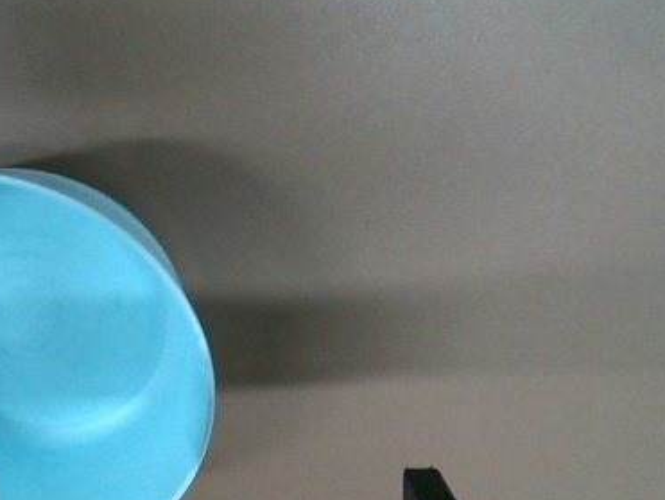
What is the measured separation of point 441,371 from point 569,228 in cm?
6.1

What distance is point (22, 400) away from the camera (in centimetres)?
22.1

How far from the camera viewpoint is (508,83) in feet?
0.669

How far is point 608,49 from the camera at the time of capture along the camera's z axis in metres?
0.204

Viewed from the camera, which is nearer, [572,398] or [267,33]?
[267,33]

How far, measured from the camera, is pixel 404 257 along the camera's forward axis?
22.0 cm

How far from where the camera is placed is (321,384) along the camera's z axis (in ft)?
0.765

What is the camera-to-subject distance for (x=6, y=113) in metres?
0.190

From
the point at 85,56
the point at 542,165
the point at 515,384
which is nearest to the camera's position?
the point at 85,56

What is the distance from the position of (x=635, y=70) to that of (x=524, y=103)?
0.032 m

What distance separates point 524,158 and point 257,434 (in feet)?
0.409

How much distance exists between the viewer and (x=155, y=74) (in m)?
0.192

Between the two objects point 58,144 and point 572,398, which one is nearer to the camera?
point 58,144

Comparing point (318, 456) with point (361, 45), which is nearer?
point (361, 45)

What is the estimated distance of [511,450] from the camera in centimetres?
25.0

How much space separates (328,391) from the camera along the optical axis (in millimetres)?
234

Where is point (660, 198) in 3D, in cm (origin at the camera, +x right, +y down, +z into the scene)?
(9.8, -1.6, 22.2)

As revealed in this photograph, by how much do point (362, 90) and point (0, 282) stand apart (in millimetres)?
125

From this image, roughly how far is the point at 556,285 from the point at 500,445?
6.1cm

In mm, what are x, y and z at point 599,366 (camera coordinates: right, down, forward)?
(87, 38, 242)

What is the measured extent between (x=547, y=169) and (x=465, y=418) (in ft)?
0.290

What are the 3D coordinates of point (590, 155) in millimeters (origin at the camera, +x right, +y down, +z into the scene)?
(75, -28, 214)

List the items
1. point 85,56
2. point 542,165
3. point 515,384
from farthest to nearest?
point 515,384
point 542,165
point 85,56
